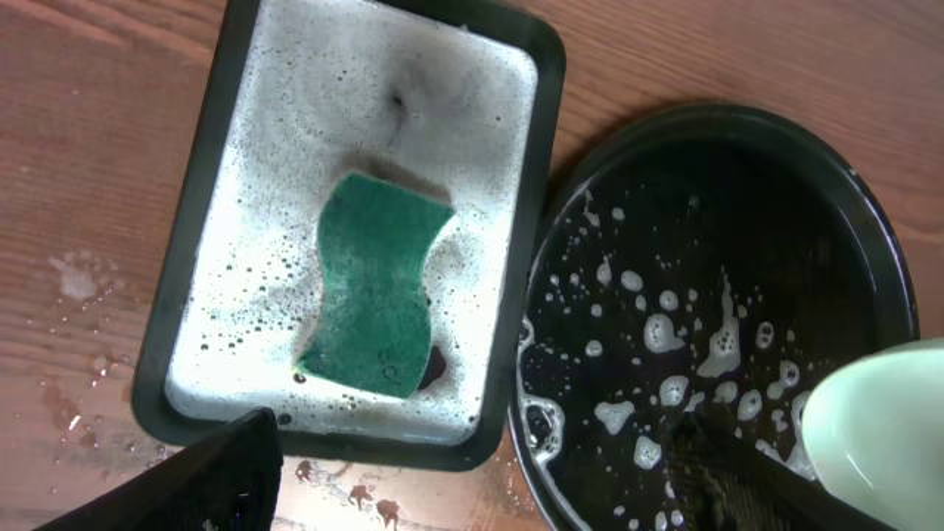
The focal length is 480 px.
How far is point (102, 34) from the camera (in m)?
0.259
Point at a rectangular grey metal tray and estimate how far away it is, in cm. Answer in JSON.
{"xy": [207, 251], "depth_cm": 25.7}
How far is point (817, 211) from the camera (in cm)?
37.9
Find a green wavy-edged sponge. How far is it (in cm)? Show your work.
Location: (376, 280)
Endpoints: (358, 388), (392, 184)
Size in the image = √((392 - 358)² + (388 - 184)²) = 207 px
True size ≈ 11.2 cm
Distance = focal length × true size / size in the image = 480 × 11.2 / 207 = 26.0 cm
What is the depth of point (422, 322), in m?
0.268
